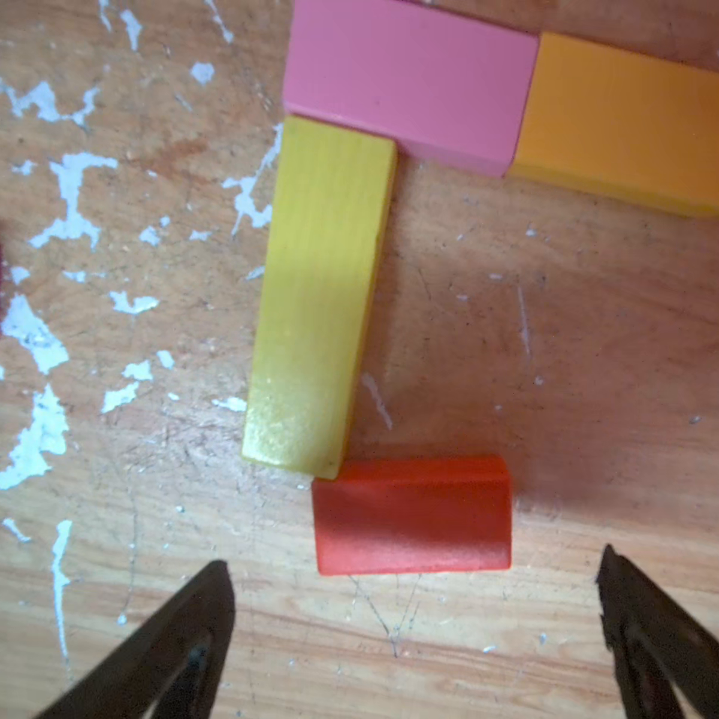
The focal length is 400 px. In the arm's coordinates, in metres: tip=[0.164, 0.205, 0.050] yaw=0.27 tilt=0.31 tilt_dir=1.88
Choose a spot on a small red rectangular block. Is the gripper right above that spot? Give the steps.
Small red rectangular block: at (402, 515)
Going straight down, the gripper lands at: (421, 525)
Gap right in the picture ≈ -0.006 m
Gap up in the picture ≈ 0.003 m
Picture right, in the arm's axes = (cos(yaw), sin(yaw)) = (cos(0.27), sin(0.27)) = (0.964, 0.267)
Picture up, in the arm's axes = (-sin(yaw), cos(yaw)) = (-0.267, 0.964)
Move = gap right * picture right + gap up * picture up = -0.006 * (0.964, 0.267) + 0.003 * (-0.267, 0.964) = (-0.007, 0.001) m
New position = tip + move = (0.164, 0.205) + (-0.007, 0.001) = (0.157, 0.206) m
Distance to move = sqrt((-0.007)^2 + 0.001^2) = 0.007 m
Lined up (within 0.02 m)? 0.007 < 0.02, so yes
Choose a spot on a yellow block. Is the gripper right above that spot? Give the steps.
Yellow block: at (335, 171)
Going straight down, the gripper lands at: (421, 525)
Gap right in the picture ≈ -0.024 m
Gap up in the picture ≈ 0.093 m
Picture right, in the arm's axes = (cos(yaw), sin(yaw)) = (cos(0.27), sin(0.27)) = (0.964, 0.267)
Picture up, in the arm's axes = (-sin(yaw), cos(yaw)) = (-0.267, 0.964)
Move = gap right * picture right + gap up * picture up = -0.024 * (0.964, 0.267) + 0.093 * (-0.267, 0.964) = (-0.048, 0.083) m
New position = tip + move = (0.164, 0.205) + (-0.048, 0.083) = (0.116, 0.288) m
Distance to move = sqrt((-0.048)^2 + 0.083^2) = 0.096 m
Lined up (within 0.02 m)? 0.096 >= 0.02, so no
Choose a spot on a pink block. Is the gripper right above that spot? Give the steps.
Pink block: at (402, 71)
Going straight down, the gripper lands at: (421, 525)
Gap right in the picture ≈ -0.006 m
Gap up in the picture ≈ 0.115 m
Picture right, in the arm's axes = (cos(yaw), sin(yaw)) = (cos(0.27), sin(0.27)) = (0.964, 0.267)
Picture up, in the arm's axes = (-sin(yaw), cos(yaw)) = (-0.267, 0.964)
Move = gap right * picture right + gap up * picture up = -0.006 * (0.964, 0.267) + 0.115 * (-0.267, 0.964) = (-0.036, 0.109) m
New position = tip + move = (0.164, 0.205) + (-0.036, 0.109) = (0.128, 0.314) m
Distance to move = sqrt((-0.036)^2 + 0.109^2) = 0.115 m
Lined up (within 0.02 m)? 0.115 >= 0.02, so no
